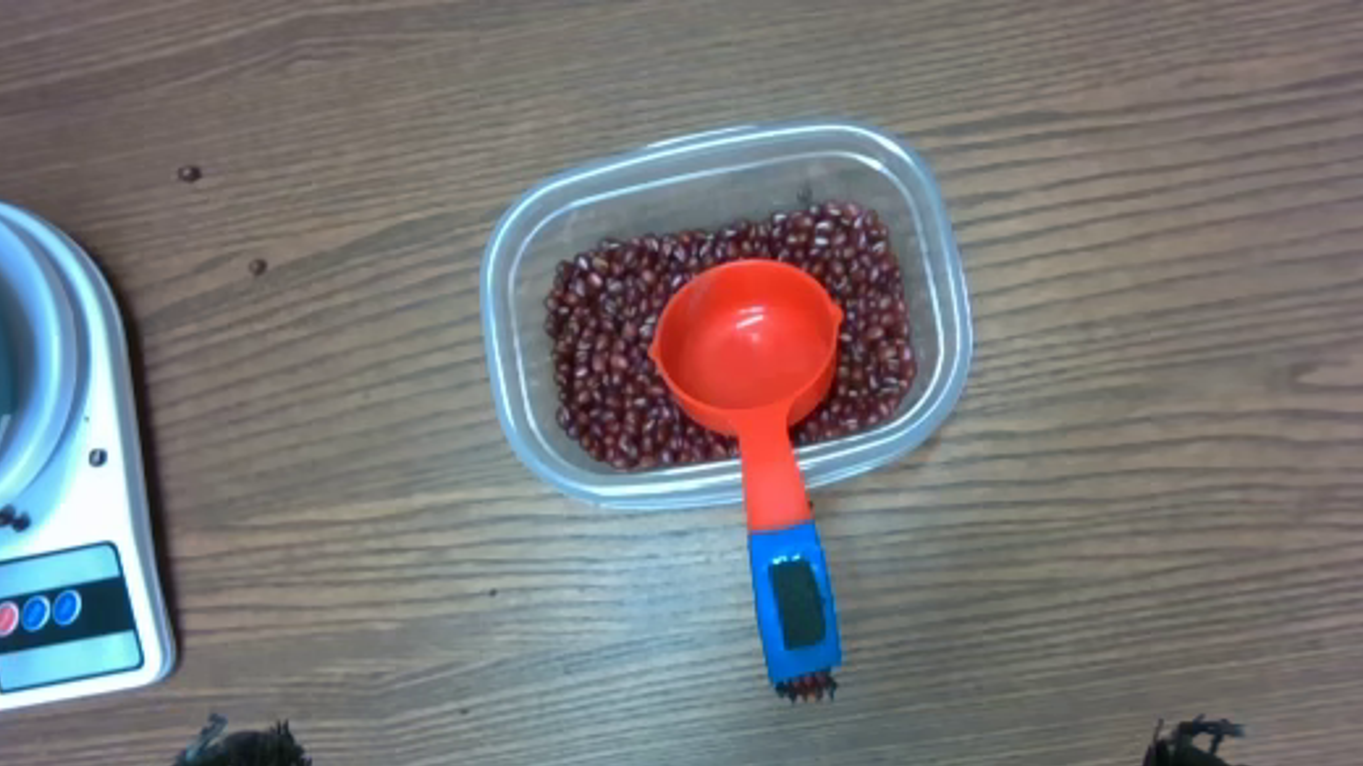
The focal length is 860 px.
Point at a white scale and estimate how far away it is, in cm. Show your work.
Pixel: (30, 607)
Edges: (34, 219), (34, 704)
Size in pixels = 704 - 219 = 485 px
Physical size ≈ 20.6 cm
Distance = focal length × physical size / size in pixels = 860 × 20.6 / 485 = 36.5 cm
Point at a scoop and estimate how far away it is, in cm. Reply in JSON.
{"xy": [750, 318], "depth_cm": 32.0}
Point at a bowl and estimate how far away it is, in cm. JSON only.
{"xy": [698, 182], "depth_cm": 29.3}
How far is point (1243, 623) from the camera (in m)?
0.328
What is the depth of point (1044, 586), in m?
0.336
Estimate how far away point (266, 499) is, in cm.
36.9
